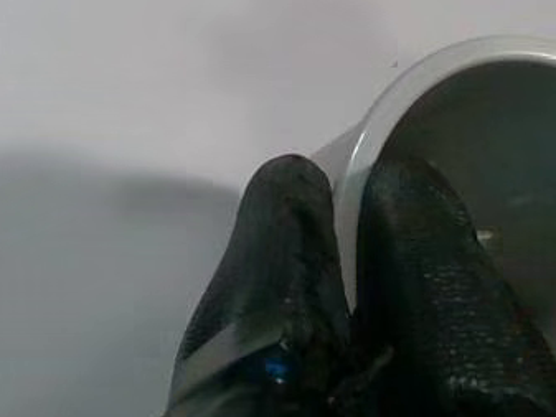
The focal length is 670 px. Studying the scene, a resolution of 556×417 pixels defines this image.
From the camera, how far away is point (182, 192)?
0.638 feet

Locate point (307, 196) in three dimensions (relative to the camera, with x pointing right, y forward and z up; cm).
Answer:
(0.3, 8.0, 0.1)

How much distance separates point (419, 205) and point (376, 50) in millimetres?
171

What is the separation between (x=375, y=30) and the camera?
23.8 cm

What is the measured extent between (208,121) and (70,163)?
4.3cm

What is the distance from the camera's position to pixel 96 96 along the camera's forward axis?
0.621 ft

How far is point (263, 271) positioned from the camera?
6.8 cm

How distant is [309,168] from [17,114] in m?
0.120

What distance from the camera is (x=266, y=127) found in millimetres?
211

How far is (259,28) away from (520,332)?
0.563 ft

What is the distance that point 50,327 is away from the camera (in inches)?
6.85

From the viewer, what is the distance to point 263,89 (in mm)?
213

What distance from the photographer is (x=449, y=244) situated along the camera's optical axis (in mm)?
70

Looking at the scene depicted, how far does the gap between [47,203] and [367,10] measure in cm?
13.2

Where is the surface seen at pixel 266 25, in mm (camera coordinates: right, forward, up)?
(-4, 219, 61)

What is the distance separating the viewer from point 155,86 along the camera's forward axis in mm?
198

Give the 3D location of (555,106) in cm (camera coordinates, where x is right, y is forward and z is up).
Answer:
(4.9, 11.6, 1.8)
